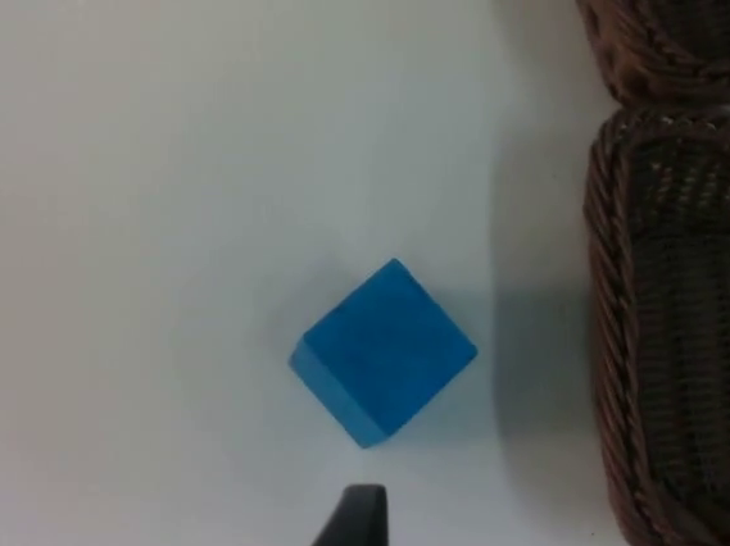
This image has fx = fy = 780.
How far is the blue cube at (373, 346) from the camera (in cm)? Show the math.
Actual span ≈ 4.9 cm
Endpoints: (337, 305), (425, 405)
Span in the image = sqrt((425 - 337)^2 + (405 - 305)^2) = 133 px
Depth = focal length * actual span / span in the image = 780 * 4.9 / 133 = 28.7 cm
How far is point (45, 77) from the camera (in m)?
0.337
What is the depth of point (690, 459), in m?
0.348
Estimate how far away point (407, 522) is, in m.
0.325
